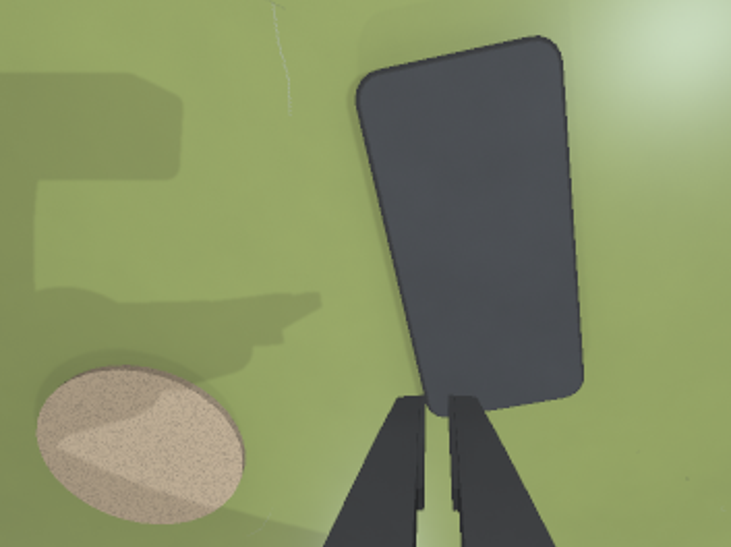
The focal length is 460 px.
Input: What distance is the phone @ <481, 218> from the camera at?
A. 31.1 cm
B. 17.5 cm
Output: B.
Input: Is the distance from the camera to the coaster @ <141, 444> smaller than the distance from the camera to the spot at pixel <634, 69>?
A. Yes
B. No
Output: B.
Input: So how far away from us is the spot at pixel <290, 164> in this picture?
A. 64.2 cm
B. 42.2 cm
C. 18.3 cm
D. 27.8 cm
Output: C.
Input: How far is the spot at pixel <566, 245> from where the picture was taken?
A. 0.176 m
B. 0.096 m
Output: A.
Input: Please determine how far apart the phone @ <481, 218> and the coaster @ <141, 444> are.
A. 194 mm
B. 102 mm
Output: A.
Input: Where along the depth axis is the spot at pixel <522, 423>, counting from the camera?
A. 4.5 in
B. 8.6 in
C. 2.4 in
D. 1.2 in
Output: B.
